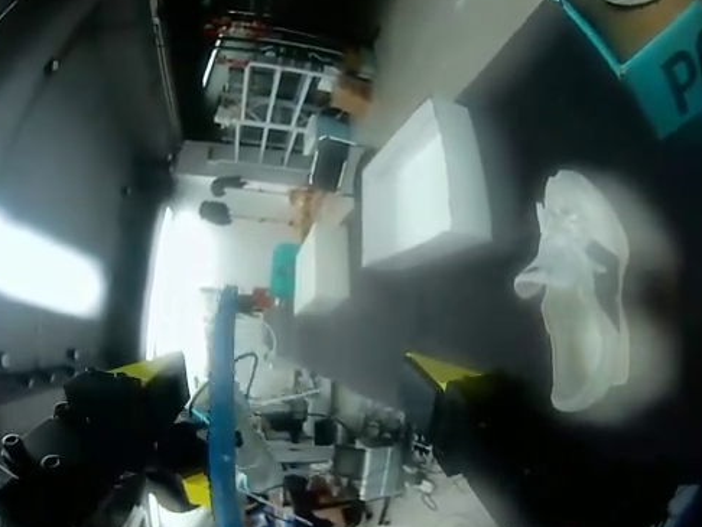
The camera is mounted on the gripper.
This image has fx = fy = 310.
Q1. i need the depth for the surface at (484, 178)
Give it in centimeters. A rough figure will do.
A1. About 53 cm from the camera.

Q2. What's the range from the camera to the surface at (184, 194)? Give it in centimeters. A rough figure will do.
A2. About 432 cm.

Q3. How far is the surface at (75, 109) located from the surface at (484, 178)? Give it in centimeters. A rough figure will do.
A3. Looks like 349 cm.

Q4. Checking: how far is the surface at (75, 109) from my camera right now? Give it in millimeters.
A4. Its depth is about 1802 mm.

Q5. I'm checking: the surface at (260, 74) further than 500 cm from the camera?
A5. Nope.

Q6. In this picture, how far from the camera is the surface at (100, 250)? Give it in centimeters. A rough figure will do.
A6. Around 308 cm.

